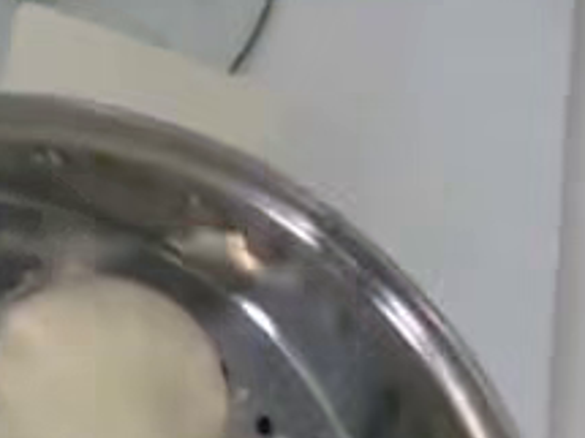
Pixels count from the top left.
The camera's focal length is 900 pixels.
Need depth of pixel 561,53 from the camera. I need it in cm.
Roughly 61.1cm.

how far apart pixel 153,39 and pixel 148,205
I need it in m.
Just about 0.246m.

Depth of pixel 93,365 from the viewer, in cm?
It's roughly 22.1cm from the lens.

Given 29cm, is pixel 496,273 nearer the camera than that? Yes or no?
No

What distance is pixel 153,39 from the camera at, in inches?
It's roughly 18.4in from the lens.

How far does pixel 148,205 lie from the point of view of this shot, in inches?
The camera is 9.5in from pixel 148,205.

